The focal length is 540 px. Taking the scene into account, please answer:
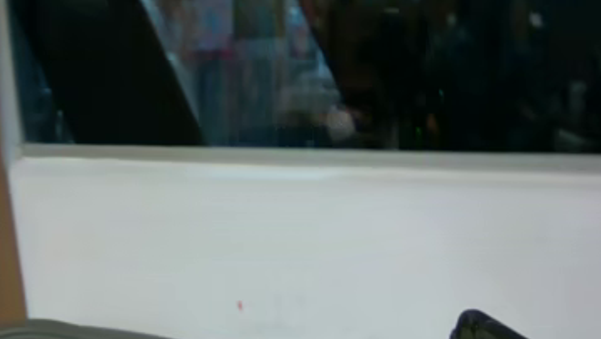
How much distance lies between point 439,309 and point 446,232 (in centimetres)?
9.8

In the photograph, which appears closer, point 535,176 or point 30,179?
point 535,176

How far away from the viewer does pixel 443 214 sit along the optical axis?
0.671 m

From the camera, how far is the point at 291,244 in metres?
0.702

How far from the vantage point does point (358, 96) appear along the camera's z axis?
716 millimetres

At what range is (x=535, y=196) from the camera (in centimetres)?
65.5

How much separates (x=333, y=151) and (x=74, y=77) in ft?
1.266

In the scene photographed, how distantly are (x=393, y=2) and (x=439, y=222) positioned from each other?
0.897ft

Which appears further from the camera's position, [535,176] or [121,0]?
[121,0]

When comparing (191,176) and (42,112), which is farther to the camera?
(42,112)

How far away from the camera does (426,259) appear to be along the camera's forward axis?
0.686 meters

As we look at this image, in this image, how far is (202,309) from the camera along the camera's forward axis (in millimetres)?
739

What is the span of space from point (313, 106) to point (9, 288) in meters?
0.501

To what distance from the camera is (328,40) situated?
0.704 metres

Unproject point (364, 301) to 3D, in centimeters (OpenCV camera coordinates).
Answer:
(7.7, 16.5, 70.8)

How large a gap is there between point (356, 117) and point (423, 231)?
0.164 m

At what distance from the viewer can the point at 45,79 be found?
2.469 ft

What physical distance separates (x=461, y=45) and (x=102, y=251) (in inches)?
21.40

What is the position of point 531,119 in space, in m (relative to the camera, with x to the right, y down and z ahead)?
(0.275, -0.062, 0.702)

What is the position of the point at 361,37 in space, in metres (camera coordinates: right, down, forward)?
(0.074, -0.167, 0.699)

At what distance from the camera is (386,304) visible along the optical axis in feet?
2.312
